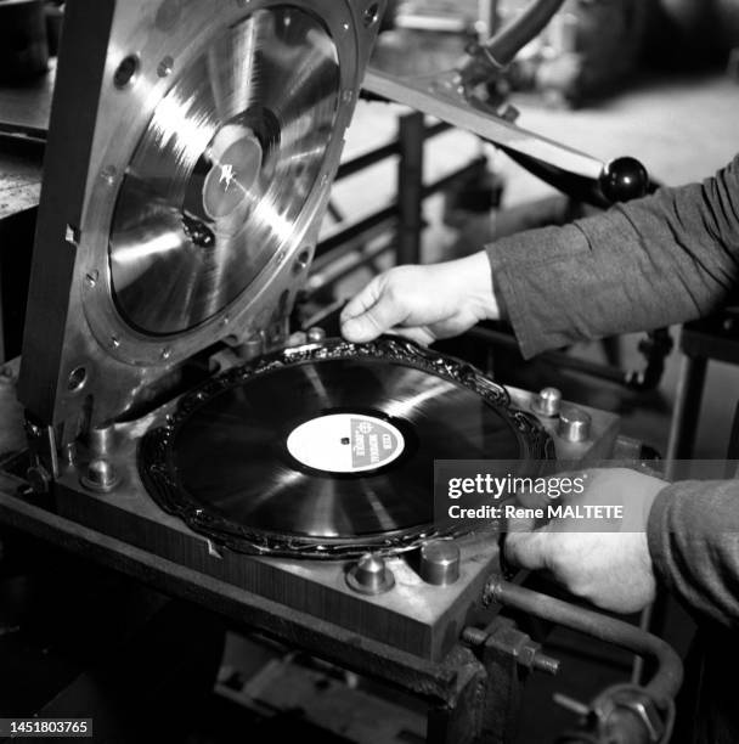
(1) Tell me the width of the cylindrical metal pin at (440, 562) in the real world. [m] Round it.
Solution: Around 0.03 meters across.
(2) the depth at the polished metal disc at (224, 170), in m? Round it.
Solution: The polished metal disc at (224, 170) sits about 1.30 meters away.
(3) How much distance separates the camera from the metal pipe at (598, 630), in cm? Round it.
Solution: Approximately 115 centimeters.
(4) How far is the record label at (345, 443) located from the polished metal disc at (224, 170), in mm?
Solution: About 260 millimeters.
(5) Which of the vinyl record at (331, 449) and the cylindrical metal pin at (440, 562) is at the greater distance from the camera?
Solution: The vinyl record is further away.
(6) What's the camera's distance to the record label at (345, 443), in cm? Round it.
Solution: 135 centimeters from the camera.
